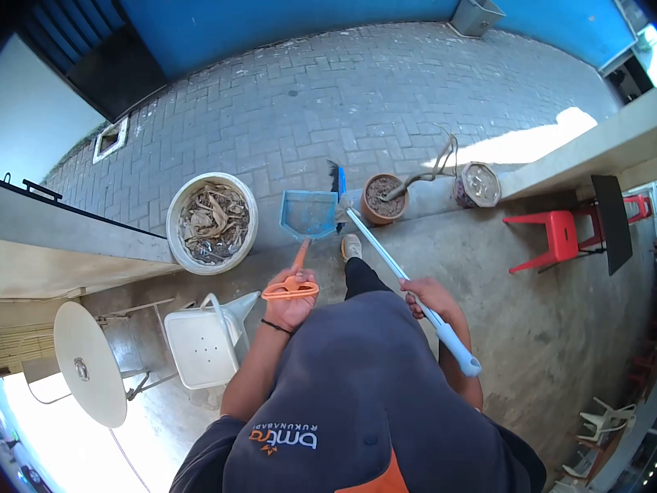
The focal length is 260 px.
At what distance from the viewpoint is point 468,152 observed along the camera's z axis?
1.706 meters

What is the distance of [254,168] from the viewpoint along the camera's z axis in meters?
1.635

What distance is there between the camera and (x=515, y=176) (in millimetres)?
1212

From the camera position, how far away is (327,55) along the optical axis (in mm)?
1820

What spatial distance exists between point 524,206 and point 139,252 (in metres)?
2.353

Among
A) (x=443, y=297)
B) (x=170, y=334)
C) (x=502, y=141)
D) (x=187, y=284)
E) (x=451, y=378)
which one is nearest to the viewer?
(x=451, y=378)

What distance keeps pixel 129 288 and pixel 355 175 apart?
182.9cm

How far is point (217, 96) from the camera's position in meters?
1.677

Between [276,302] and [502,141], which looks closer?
[276,302]

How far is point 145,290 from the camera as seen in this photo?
1.383 m

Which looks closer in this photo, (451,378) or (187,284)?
(451,378)

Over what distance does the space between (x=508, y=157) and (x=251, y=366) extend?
2.454 meters

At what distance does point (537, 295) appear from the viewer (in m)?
1.457

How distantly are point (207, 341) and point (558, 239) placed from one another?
191.2cm

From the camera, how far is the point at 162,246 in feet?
3.402

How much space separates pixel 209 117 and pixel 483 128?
2.400 meters

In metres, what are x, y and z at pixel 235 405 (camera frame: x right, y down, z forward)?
(-0.155, 0.259, 0.338)

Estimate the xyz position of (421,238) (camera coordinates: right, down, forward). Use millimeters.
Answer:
(563, -49, 1476)

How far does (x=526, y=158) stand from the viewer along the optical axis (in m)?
1.742

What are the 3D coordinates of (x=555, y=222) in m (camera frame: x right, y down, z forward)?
(1.339, -0.154, 1.046)

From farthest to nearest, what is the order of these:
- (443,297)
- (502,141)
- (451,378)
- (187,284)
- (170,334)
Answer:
(502,141) > (187,284) > (170,334) > (443,297) > (451,378)

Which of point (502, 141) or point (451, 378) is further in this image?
point (502, 141)

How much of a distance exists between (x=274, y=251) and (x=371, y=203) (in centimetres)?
63.8
